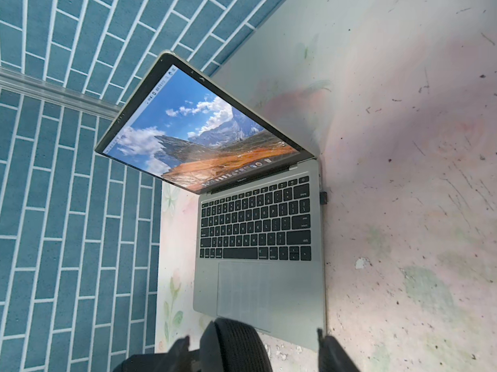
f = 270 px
Q: how far the laptop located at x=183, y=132 from gripper fingers
(in centimetres)
A: 28.5
